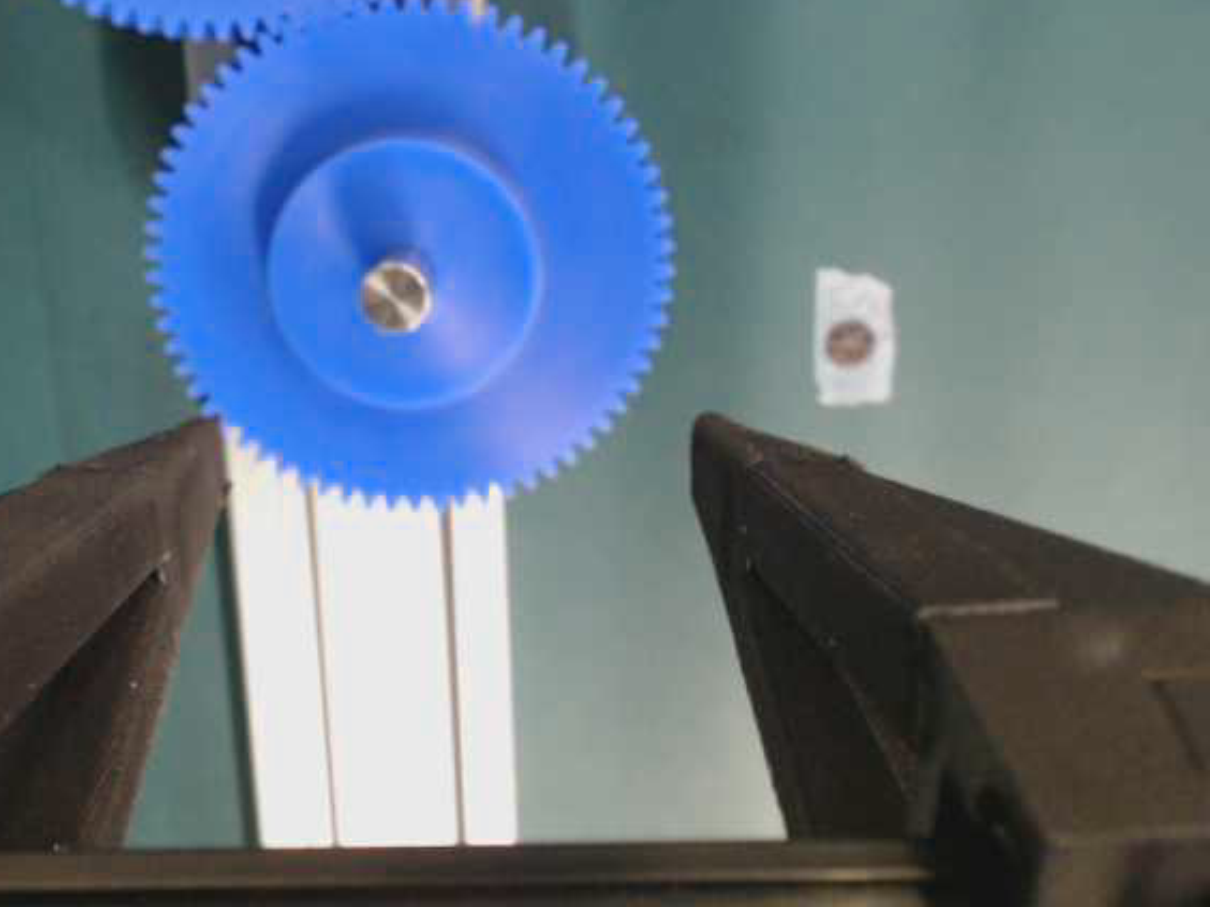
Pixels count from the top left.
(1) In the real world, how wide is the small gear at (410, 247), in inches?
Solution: 3.9 in
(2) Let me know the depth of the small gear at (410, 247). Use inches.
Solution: 9.8 in
